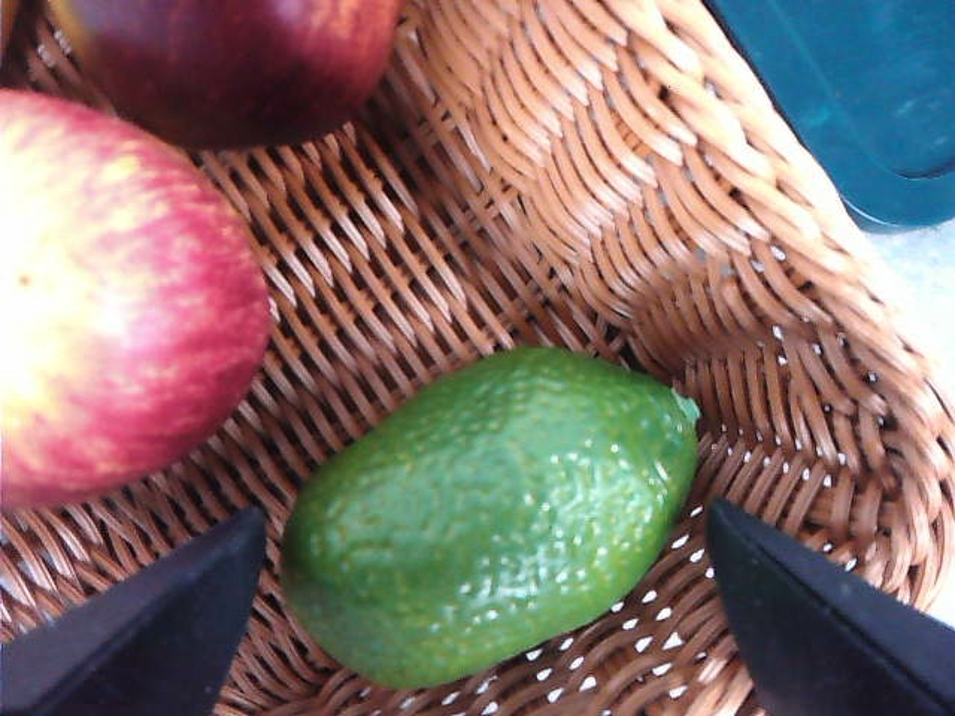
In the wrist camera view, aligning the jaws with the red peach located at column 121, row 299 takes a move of 5.9 cm to the left and 4.2 cm up.
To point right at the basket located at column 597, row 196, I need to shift 2.1 cm to the right and 5.4 cm up.
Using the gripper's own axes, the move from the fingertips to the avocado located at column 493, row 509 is 0.0 cm to the left, 0.6 cm up and 0.6 cm back.
